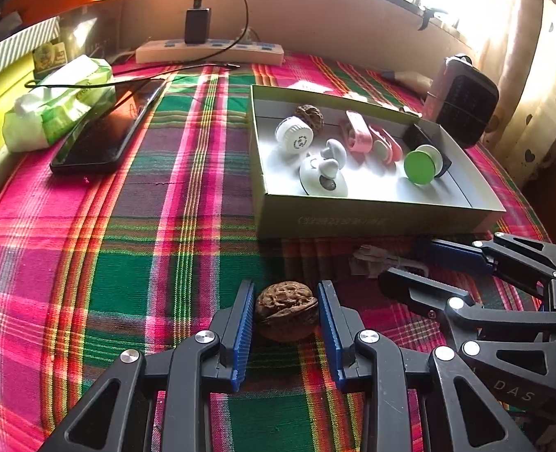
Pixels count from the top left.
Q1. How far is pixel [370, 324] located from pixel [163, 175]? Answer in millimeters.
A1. 167 millimetres

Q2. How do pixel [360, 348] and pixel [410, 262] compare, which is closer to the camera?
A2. pixel [360, 348]

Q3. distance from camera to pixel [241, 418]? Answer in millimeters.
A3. 89 millimetres

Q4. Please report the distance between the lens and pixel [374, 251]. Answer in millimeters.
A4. 154 millimetres

